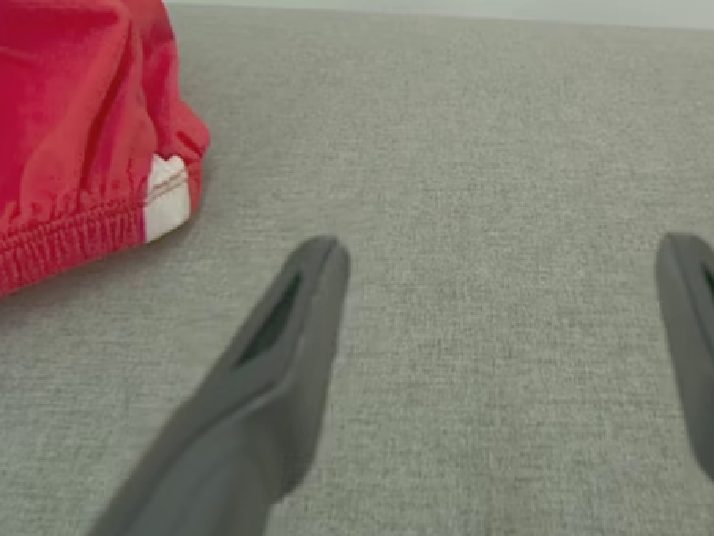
Question: Is the point at (420, 287) in excess of 100 mm from the lens? Return a boolean.
Answer: true

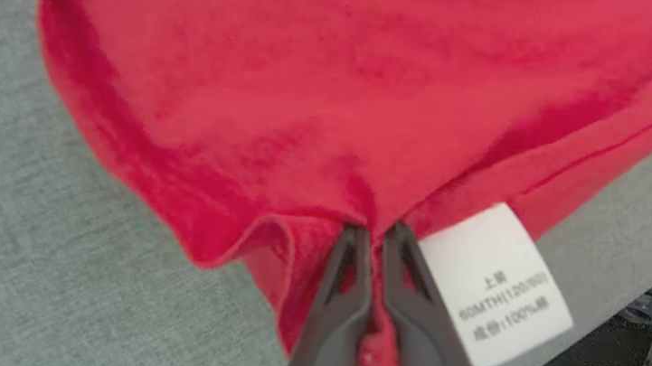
Question: Is the point at (47, 42) in excess of 50 mm from the lens? Return a boolean.
Answer: true

